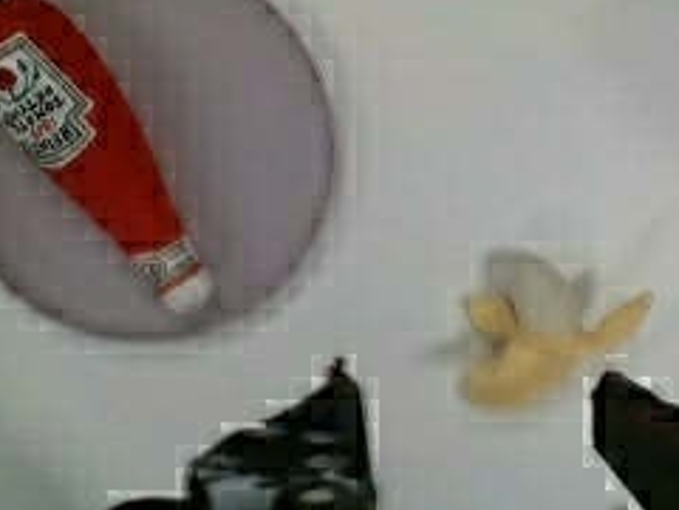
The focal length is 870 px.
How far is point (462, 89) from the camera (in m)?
0.532
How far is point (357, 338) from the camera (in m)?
0.530
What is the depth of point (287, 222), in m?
0.526
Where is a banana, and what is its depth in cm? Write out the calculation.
Pixel: (538, 338)
Edge pixels: (513, 273), (573, 366)
Span in pixels = √((573 − 513)² + (366 − 273)²) = 111 px
Actual span ≈ 6.7 cm
Depth = focal length × actual span ÷ span in pixels = 870 × 6.7 ÷ 111 = 52.5 cm
